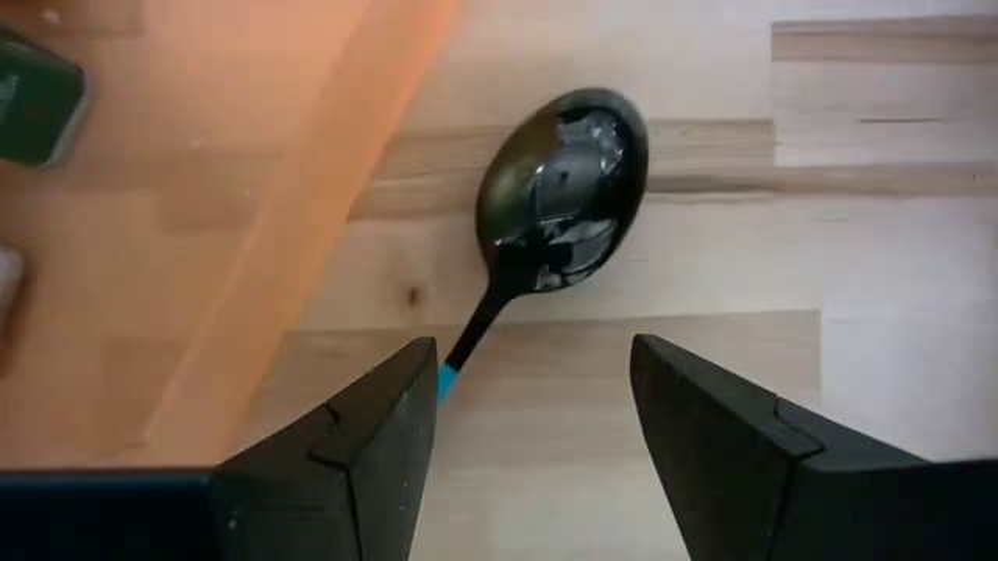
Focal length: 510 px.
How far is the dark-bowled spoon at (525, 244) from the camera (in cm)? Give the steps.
Actual span ~ 3.5 cm
Edges: (477, 196), (568, 286)
Span in the image = sqrt((568 - 477)**2 + (286 - 196)**2) = 128 px
Distance = focal length * actual span / span in the image = 510 * 3.5 / 128 = 13.9 cm
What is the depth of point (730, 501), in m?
0.070
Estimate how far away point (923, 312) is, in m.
0.157
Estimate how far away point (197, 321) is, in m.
0.150
